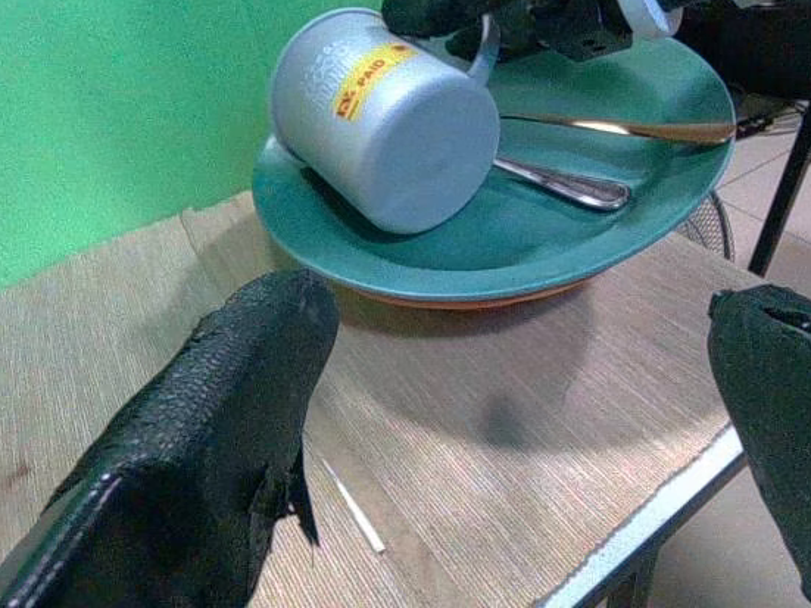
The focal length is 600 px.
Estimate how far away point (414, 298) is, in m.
0.212
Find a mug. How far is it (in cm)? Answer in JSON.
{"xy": [393, 121], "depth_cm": 22.8}
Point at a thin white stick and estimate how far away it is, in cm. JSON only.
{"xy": [367, 527], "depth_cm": 21.7}
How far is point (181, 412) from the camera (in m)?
0.062
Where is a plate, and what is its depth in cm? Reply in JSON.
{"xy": [643, 181], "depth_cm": 27.2}
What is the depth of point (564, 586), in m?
0.200
